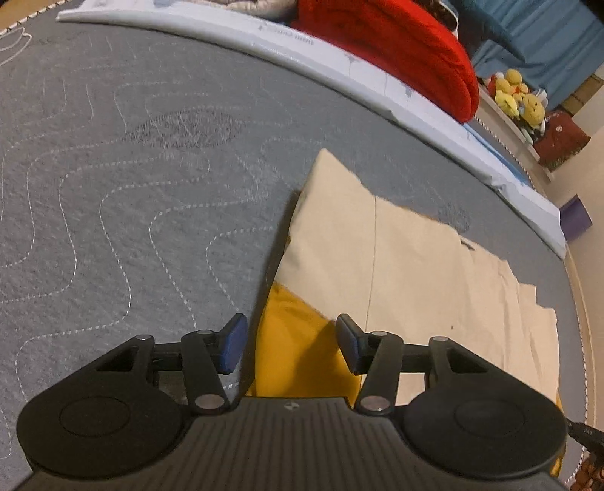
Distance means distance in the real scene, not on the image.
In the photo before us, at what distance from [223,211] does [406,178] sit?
309mm

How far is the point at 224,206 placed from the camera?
0.245 m

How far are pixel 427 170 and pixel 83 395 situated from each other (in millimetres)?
551

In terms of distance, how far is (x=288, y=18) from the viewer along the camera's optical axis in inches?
20.86

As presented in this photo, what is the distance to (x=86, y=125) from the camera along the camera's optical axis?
0.711 ft

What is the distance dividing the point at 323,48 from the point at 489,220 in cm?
53.1

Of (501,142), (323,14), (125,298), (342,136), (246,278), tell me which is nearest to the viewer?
(125,298)

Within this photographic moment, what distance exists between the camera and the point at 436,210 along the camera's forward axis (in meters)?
0.410

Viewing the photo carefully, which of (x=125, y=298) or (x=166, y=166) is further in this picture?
(x=166, y=166)

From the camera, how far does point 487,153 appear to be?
0.679m

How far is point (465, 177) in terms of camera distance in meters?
0.557

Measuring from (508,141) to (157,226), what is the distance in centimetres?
155.4

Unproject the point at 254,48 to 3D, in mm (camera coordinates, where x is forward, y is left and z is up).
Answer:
(412, 79, 378)

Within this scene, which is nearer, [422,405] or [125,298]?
[422,405]

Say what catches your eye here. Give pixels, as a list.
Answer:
- garment [396, 264]

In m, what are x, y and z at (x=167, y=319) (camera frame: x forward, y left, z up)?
(0.181, 0.094, -0.050)

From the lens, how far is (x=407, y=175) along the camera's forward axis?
420mm

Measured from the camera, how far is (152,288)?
0.187 m
